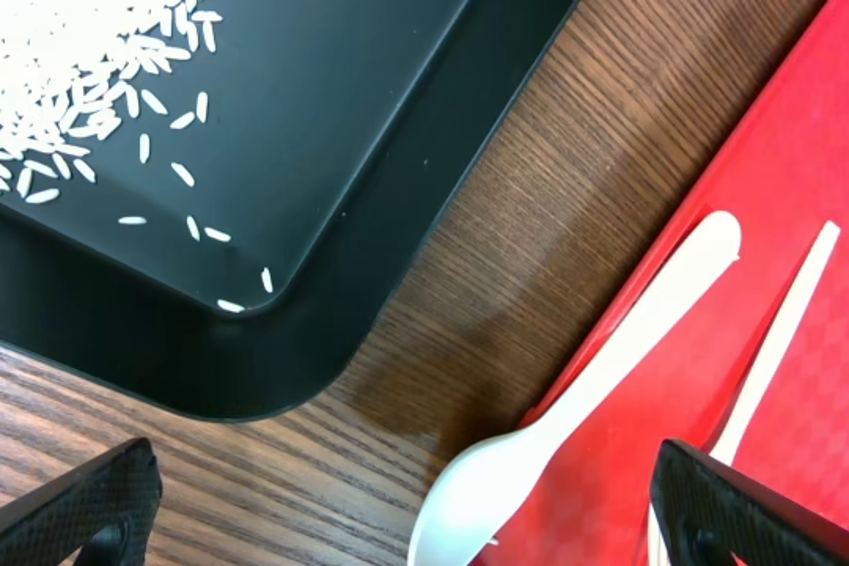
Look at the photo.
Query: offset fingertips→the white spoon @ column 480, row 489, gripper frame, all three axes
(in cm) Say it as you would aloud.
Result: Two centimetres to the right, five centimetres down, four centimetres forward.
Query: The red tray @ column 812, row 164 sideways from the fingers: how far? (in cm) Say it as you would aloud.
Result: Fifteen centimetres to the right.
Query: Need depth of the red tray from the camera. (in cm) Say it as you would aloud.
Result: Nineteen centimetres.
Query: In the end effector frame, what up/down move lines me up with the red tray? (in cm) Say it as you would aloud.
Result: Three centimetres up.
